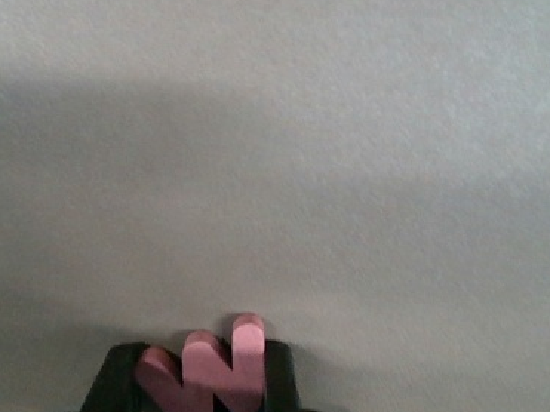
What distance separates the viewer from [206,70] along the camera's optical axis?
148 millimetres

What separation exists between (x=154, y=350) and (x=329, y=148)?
7.1cm

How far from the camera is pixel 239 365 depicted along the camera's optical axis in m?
0.153

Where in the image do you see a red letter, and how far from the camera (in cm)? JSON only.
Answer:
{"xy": [205, 363], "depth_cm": 15.2}

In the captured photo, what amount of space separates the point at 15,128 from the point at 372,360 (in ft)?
0.381

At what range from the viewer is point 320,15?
14.7cm

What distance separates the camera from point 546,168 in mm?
157

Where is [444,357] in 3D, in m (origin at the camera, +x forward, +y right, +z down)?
(0.164, 0.046, 0.042)

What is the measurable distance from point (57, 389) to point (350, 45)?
0.124m

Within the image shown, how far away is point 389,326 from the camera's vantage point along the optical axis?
162 millimetres

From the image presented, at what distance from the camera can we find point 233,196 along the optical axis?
6.07 inches

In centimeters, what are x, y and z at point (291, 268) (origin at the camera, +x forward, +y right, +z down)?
(15.8, 0.4, 1.7)

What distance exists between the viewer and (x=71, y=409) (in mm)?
162

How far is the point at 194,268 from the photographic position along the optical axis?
157 mm

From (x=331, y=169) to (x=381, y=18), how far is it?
0.137 ft
